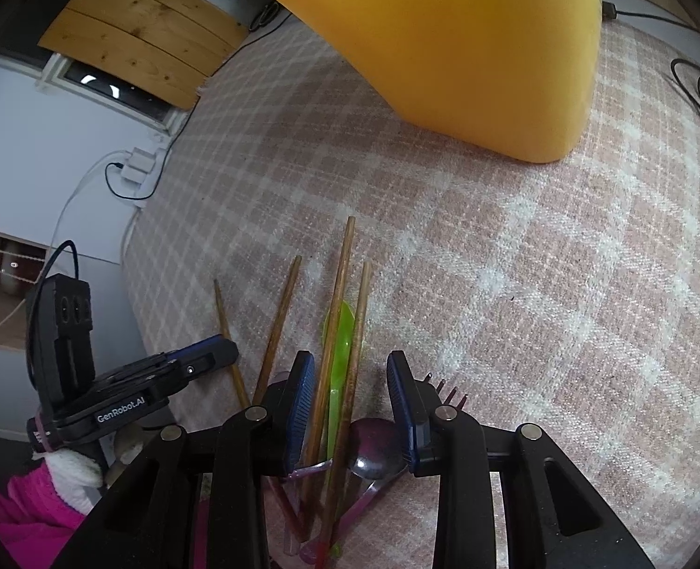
### which is deeper the spot at pixel x=130, y=128 or the spot at pixel x=228, y=287
spot at pixel x=130, y=128

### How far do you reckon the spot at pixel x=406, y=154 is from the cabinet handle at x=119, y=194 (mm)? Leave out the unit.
not in this picture

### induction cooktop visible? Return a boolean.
false

### Looking at this photo, would you say the spot at pixel x=315, y=253 is nearer to the camera than the spot at pixel x=536, y=191? Return a boolean.
false

### Quick one: how much further out is the spot at pixel x=233, y=248 than the translucent lime-green plastic spoon at x=342, y=343 (mm)? Leave out the unit.
82

